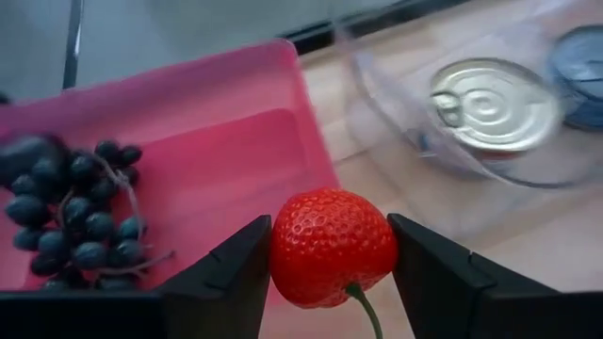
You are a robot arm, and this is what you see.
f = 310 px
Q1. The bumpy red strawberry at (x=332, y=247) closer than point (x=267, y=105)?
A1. Yes

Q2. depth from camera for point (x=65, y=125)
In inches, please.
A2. I'd estimate 9.9 inches.

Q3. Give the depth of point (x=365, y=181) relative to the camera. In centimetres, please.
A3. 24.3 centimetres from the camera.

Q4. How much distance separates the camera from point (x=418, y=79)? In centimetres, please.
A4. Estimated at 28.9 centimetres.

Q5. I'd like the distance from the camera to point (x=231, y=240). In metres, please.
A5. 0.082 metres from the camera.

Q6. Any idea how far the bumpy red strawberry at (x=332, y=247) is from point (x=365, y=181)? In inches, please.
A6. roughly 6.5 inches

